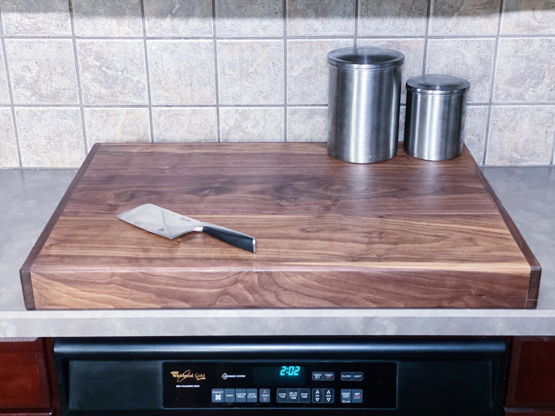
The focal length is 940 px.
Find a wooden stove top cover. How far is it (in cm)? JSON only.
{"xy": [289, 225], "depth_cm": 158.6}
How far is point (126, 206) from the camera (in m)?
1.655
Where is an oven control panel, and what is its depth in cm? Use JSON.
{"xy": [280, 385], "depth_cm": 150.6}
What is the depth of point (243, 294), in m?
1.480
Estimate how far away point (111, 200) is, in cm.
167.7
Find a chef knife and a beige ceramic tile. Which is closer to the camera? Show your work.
Chef knife: at (182, 225), depth ≈ 156.5 cm
Beige ceramic tile: at (42, 71), depth ≈ 190.4 cm
Depths: 156.5 < 190.4
Answer: chef knife
